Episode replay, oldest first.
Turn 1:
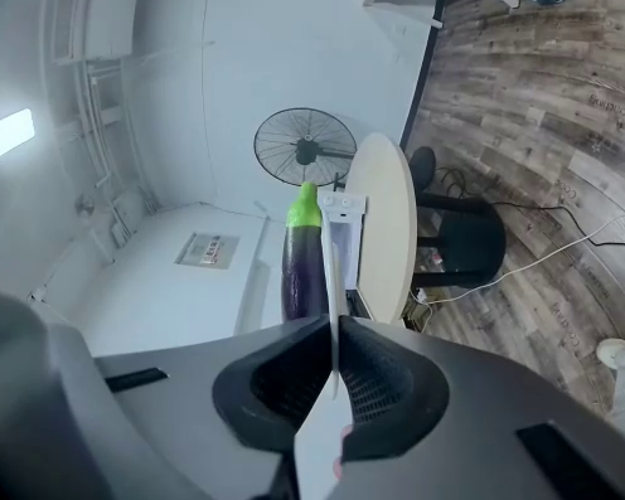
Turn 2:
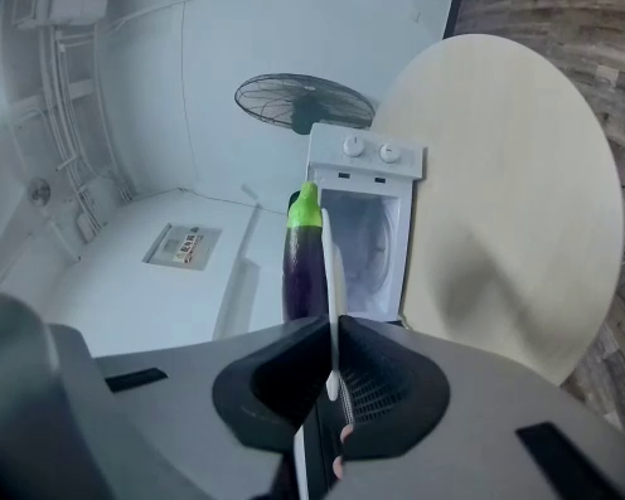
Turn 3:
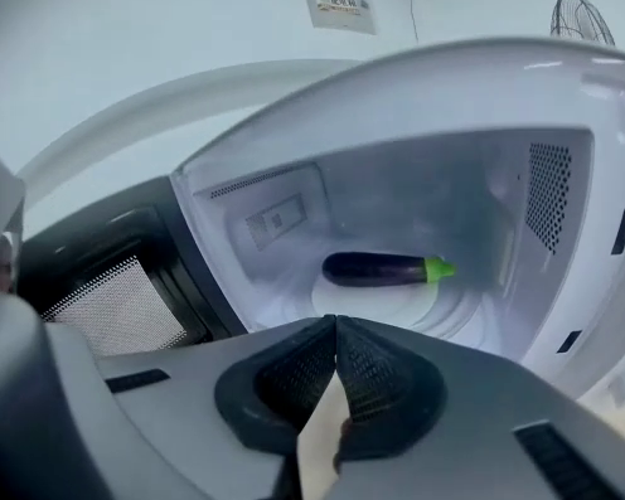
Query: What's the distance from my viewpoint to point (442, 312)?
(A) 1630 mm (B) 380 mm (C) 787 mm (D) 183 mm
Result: (D)
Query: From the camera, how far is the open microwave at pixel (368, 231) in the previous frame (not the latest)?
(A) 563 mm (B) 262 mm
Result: (A)
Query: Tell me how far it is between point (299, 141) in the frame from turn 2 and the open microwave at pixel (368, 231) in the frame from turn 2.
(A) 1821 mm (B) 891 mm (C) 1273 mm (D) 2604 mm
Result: (C)
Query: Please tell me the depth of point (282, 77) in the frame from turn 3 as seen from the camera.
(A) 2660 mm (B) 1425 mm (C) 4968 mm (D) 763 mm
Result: (D)
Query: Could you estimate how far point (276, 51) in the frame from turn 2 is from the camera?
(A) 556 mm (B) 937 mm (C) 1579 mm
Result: (B)
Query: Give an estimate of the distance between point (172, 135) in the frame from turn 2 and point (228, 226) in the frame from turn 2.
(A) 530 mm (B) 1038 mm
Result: (B)
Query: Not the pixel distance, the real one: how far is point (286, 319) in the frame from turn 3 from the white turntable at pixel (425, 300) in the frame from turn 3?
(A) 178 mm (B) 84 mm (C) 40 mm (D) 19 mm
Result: (A)
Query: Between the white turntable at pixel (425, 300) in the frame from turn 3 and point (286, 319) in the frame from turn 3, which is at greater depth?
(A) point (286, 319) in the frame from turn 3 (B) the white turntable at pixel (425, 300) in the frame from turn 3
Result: (A)
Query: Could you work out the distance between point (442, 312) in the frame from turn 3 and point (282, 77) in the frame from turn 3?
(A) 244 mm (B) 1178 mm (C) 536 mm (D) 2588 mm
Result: (B)
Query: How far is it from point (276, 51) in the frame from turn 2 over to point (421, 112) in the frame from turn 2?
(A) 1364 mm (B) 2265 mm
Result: (A)
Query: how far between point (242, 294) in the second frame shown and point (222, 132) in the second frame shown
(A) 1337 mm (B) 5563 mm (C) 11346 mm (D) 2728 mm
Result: (A)
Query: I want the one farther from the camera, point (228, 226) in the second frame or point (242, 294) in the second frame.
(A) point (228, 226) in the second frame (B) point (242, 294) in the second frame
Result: (A)
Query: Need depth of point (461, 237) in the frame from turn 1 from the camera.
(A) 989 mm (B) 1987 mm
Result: (A)
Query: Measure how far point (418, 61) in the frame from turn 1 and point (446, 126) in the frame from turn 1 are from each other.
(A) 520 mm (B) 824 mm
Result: (B)
